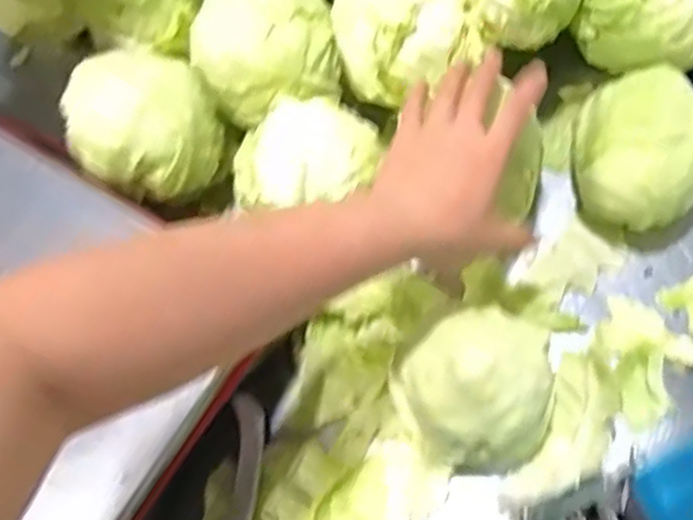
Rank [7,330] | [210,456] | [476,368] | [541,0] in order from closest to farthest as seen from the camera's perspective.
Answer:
[7,330] → [476,368] → [541,0] → [210,456]

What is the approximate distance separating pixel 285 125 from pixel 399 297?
0.500 ft

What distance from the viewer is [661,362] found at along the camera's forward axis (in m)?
0.51

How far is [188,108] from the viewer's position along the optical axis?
0.56m

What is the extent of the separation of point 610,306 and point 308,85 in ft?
0.97

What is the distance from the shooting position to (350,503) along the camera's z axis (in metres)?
0.52

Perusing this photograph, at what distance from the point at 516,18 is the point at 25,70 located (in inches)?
17.81

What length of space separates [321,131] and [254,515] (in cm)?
29.3

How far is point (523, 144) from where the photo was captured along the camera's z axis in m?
0.49

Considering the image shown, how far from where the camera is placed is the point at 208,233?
33.5cm

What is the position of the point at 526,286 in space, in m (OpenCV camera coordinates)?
(0.149, 0.022, 0.549)

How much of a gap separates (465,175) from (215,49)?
23.5cm

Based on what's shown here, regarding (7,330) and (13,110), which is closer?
(7,330)

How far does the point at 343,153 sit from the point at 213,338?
23.0 centimetres

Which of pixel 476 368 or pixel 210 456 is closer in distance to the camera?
pixel 476 368

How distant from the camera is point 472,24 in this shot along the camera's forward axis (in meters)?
0.55

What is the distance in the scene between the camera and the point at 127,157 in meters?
0.55

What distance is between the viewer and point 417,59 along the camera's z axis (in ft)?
1.80

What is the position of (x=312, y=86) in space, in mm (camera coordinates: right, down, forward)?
(-22, -132, 571)

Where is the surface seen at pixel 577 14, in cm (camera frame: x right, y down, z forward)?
(17.8, -18.6, 53.1)

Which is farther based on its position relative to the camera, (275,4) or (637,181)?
(275,4)

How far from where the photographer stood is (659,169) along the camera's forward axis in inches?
19.09

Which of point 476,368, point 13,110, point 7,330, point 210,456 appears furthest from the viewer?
point 13,110
